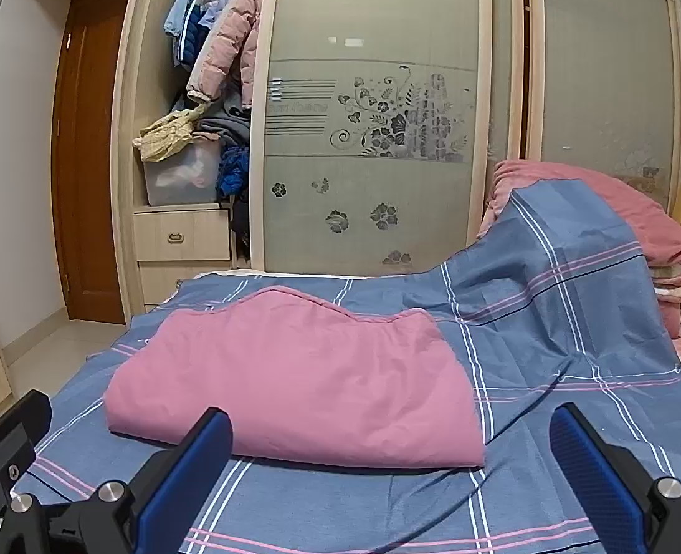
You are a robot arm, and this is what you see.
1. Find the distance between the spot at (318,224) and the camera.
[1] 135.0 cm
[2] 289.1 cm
[1] 135.0 cm
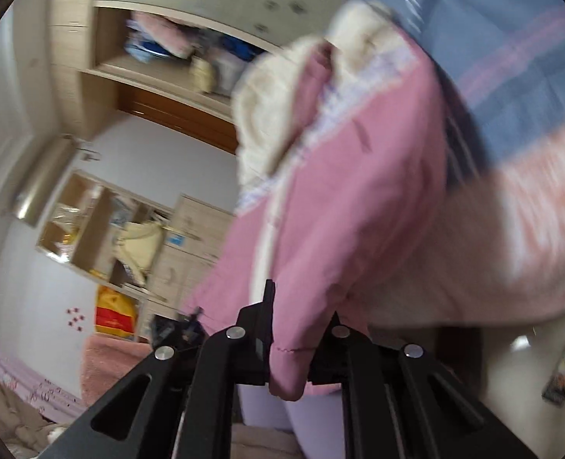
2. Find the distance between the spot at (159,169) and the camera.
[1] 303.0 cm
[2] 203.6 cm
[2] 203.6 cm
